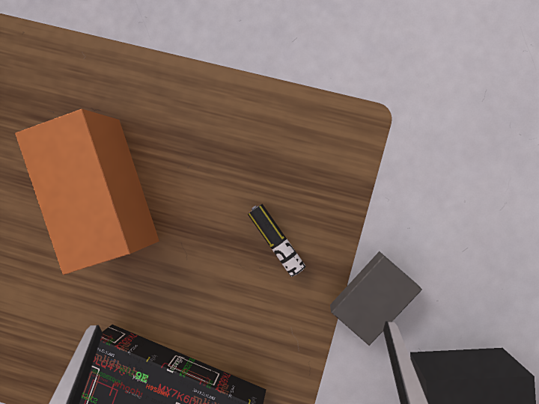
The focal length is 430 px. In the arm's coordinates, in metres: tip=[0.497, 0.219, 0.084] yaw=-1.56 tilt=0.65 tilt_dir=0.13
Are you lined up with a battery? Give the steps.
Battery: at (276, 240)
Going straight down, the gripper lands at: (275, 254)
Gap right in the picture ≈ 0.002 m
Gap up in the picture ≈ 0.010 m
Picture right, in the arm's axes = (cos(yaw), sin(yaw)) = (cos(-1.56), sin(-1.56)) = (0.011, -1.000)
Picture up, in the arm's axes = (-sin(yaw), cos(yaw)) = (1.000, 0.011)
Move = gap right × picture right + gap up × picture up = 0.002 × (0.011, -1.000) + 0.010 × (1.000, 0.011) = (0.010, -0.002) m
Target = tip + move = (0.497, 0.219) + (0.010, -0.002) = (0.507, 0.217) m
Distance to move = √(0.010² + (-0.002)²) = 0.010 m
Lined up (within 0.02 m)? 0.010 < 0.02, so yes
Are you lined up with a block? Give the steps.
Block: at (374, 298)
Going straight down, the gripper lands at: (275, 254)
Gap right in the picture ≈ 0.055 m
Gap up in the picture ≈ -0.021 m
Picture right, in the arm's axes = (cos(yaw), sin(yaw)) = (cos(-1.56), sin(-1.56)) = (0.011, -1.000)
Picture up, in the arm's axes = (-sin(yaw), cos(yaw)) = (1.000, 0.011)
Move = gap right × picture right + gap up × picture up = 0.055 × (0.011, -1.000) + (-0.021) × (1.000, 0.011) = (-0.020, -0.055) m
Target = tip + move = (0.497, 0.219) + (-0.020, -0.055) = (0.477, 0.164) m
Distance to move = √((-0.020)² + (-0.055)²) = 0.059 m
Lined up (within 0.02 m)? 0.059 ≥ 0.02, so no
